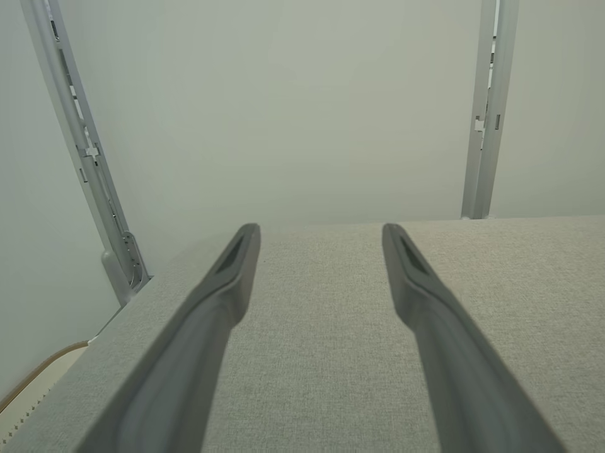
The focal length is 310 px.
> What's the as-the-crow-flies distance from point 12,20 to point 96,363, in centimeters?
Roughly 67.1 cm.
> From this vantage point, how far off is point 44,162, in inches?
Roughly 24.6 in.
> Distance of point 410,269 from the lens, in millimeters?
Roughly 86 mm.
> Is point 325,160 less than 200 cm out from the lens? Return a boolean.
True
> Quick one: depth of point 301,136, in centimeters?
Roughly 75.4 cm.
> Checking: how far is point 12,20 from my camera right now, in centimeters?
Roughly 54.5 cm.
